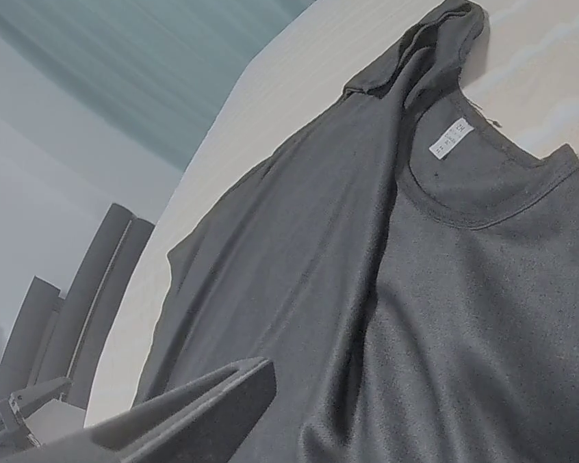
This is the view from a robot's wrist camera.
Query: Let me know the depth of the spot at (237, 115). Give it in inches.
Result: That's 35.8 inches.
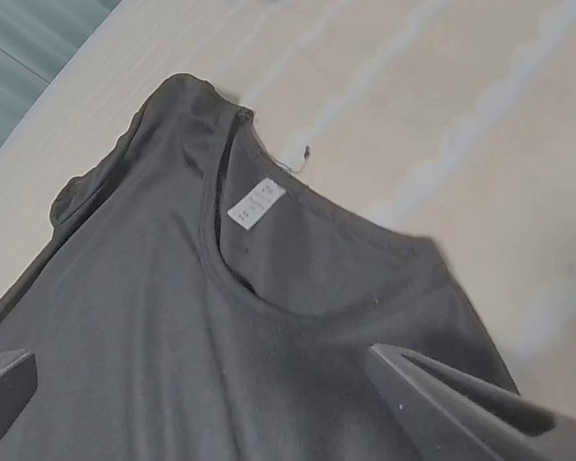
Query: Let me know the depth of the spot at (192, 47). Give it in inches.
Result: That's 14.6 inches.
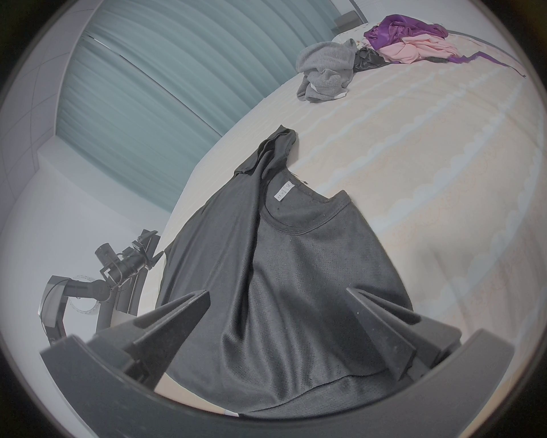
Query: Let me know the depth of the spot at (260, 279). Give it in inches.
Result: That's 6.2 inches.
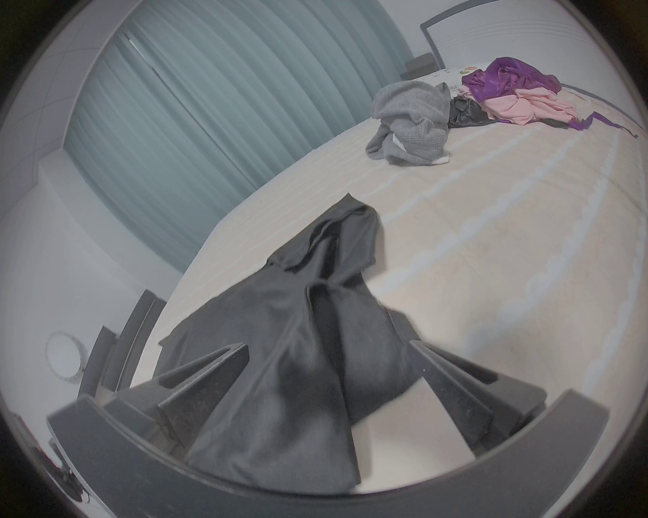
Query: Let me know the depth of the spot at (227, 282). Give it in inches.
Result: That's 12.9 inches.
